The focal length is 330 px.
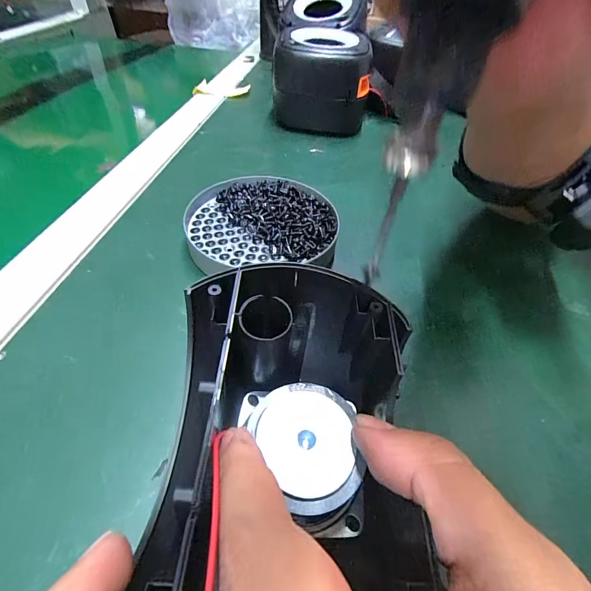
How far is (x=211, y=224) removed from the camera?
25.4cm

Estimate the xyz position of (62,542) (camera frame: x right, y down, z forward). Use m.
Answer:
(-0.094, 0.099, 0.133)

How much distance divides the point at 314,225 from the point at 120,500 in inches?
7.74

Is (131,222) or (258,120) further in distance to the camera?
(258,120)

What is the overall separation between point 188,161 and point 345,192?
0.521 feet

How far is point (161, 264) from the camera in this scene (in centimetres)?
23.9

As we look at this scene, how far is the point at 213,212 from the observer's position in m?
0.263

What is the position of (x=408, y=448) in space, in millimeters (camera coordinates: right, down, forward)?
(34, 46, 101)

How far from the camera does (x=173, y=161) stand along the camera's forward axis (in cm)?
32.1

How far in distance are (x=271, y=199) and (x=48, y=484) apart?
21.5 centimetres

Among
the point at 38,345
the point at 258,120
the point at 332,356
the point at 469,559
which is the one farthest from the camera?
the point at 258,120

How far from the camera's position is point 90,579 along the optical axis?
0.254 feet

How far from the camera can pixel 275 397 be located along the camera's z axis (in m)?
0.127

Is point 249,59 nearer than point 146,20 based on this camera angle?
Yes

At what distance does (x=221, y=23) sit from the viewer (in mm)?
752

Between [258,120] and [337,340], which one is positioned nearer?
[337,340]

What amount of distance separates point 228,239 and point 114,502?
16.7 cm

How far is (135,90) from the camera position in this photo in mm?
869

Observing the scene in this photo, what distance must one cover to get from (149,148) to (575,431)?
1.370 ft

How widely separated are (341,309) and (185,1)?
90.6 centimetres

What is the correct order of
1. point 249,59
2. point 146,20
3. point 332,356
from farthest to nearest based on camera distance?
1. point 146,20
2. point 249,59
3. point 332,356

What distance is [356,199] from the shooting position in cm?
31.9

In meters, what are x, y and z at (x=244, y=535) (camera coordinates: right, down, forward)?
(-0.011, 0.052, 0.072)
